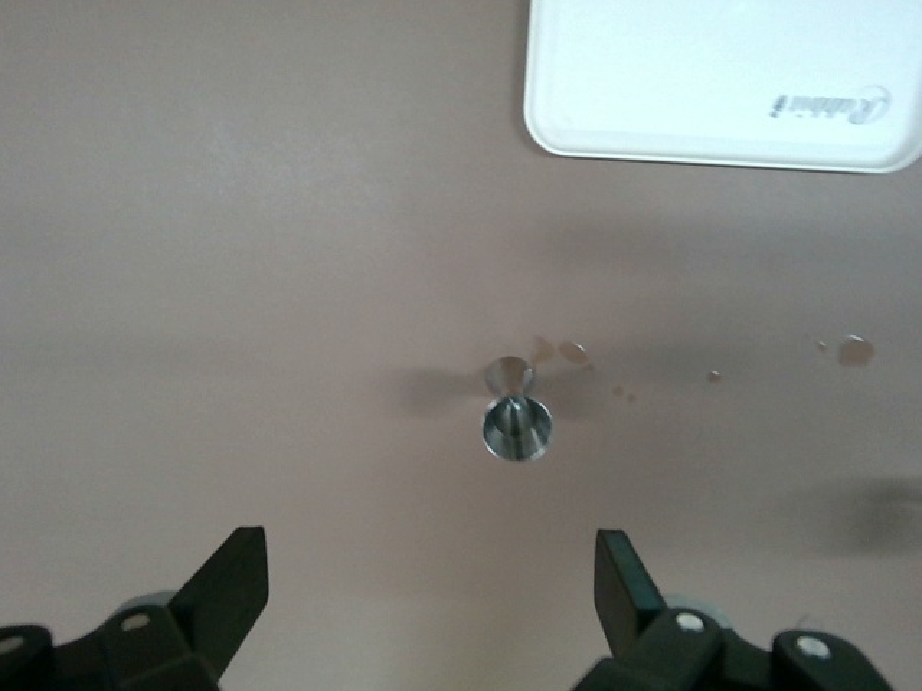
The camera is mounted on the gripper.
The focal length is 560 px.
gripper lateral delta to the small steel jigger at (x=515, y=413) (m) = right: 0.042
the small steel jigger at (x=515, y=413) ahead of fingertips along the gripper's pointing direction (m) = 0.205
